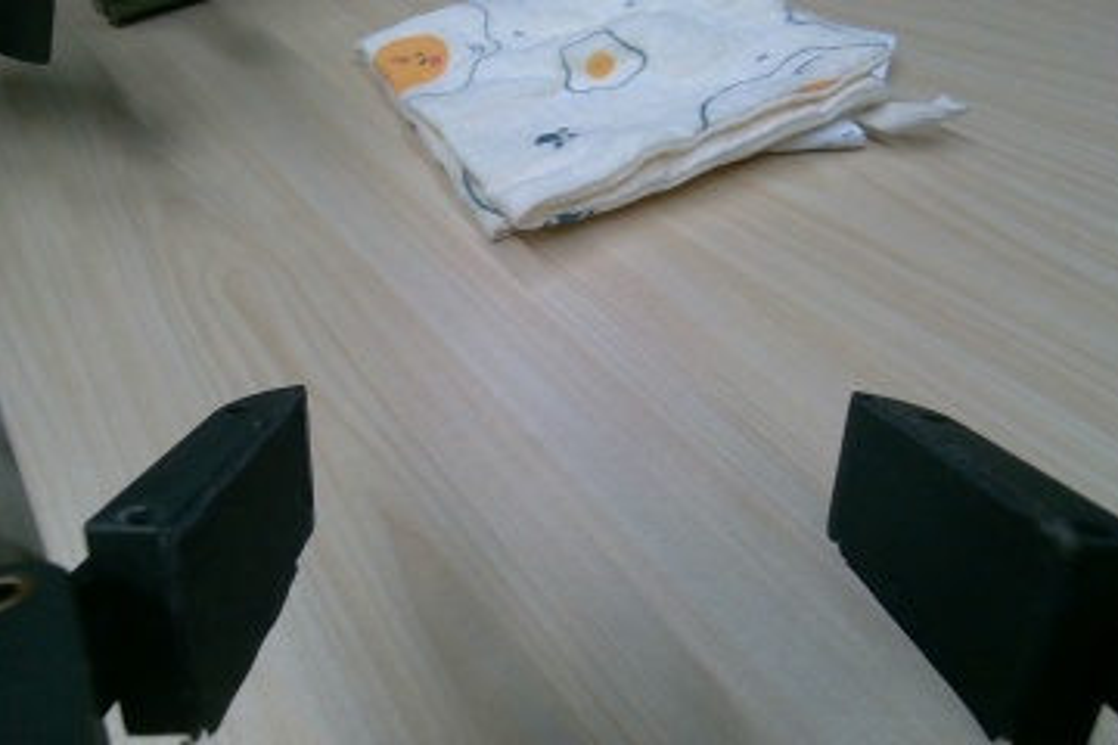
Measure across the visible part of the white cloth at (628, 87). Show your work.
Actual span ≈ 16.9 cm
Endpoints: (420, 133), (875, 34)
Span in pixels = sqrt((875 - 420)^2 + (133 - 34)^2) = 466 px
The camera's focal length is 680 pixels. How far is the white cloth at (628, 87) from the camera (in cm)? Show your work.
Distance = focal length * actual span / span in pixels = 680 * 16.9 / 466 = 24.7 cm
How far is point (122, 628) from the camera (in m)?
0.06
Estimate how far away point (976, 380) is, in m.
0.17
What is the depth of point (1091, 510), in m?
0.07
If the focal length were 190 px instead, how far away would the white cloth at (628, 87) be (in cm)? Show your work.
Distance = focal length * actual span / span in pixels = 190 * 16.9 / 466 = 6.9 cm
